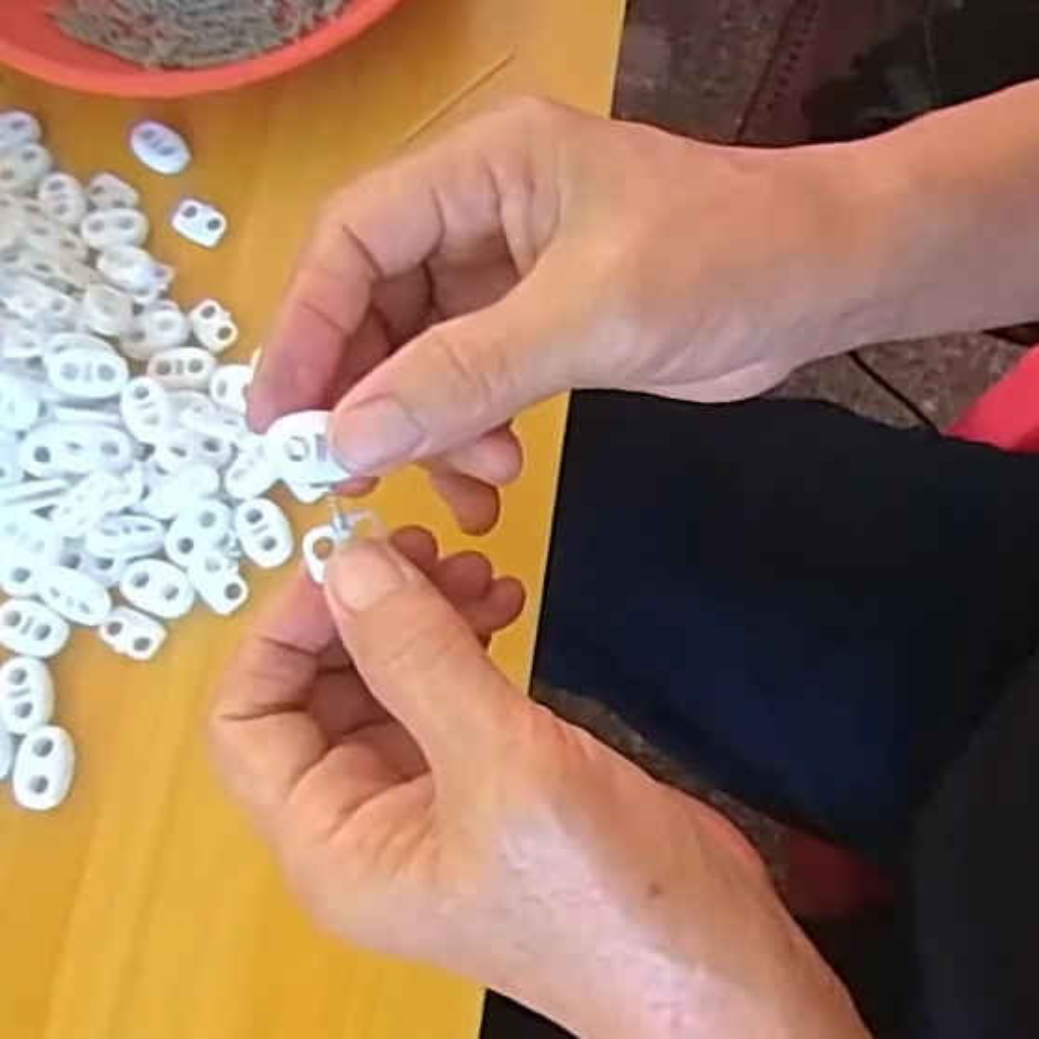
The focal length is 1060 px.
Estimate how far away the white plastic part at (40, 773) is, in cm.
30.0
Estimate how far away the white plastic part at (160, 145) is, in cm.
37.7
